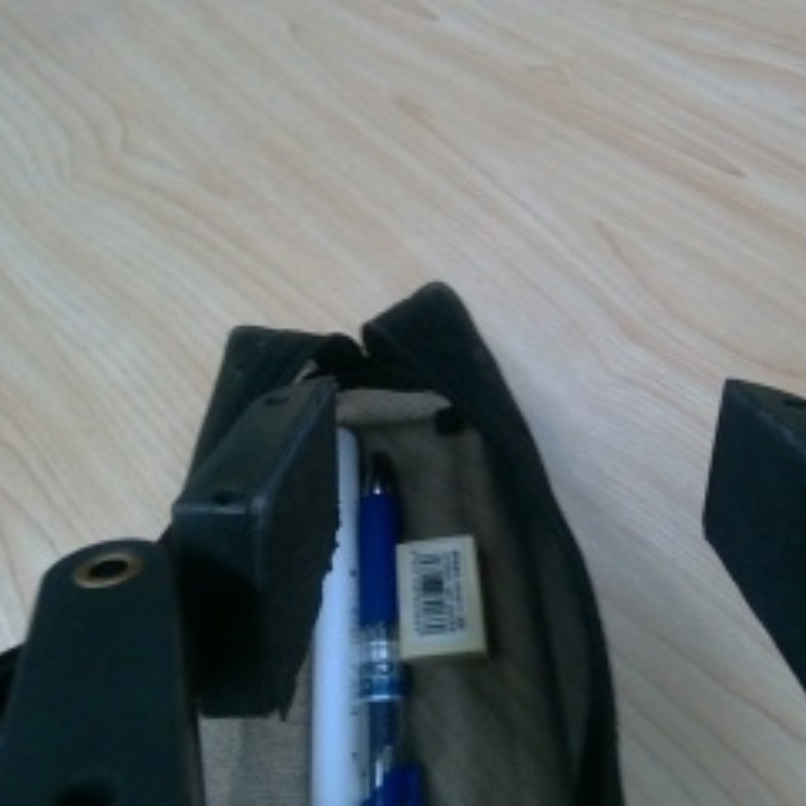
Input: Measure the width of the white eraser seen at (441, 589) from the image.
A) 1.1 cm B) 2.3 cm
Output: B) 2.3 cm
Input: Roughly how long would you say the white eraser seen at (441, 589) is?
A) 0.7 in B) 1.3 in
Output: B) 1.3 in
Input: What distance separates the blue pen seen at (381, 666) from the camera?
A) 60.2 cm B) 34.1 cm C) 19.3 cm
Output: C) 19.3 cm
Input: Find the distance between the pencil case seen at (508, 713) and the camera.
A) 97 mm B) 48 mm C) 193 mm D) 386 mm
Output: C) 193 mm
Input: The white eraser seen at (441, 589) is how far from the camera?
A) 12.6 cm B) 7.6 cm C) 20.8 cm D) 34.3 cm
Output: C) 20.8 cm
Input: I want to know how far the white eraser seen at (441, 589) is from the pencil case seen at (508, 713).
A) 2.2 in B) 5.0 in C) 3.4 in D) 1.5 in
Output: D) 1.5 in
